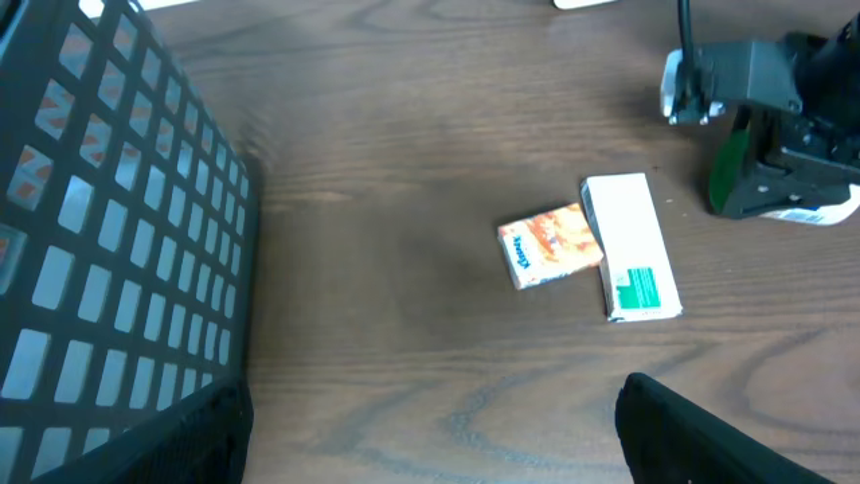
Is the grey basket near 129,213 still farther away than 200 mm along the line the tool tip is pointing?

No

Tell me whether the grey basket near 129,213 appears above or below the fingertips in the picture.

Above

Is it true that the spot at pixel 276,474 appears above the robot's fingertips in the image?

No

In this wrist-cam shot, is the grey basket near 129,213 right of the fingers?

No

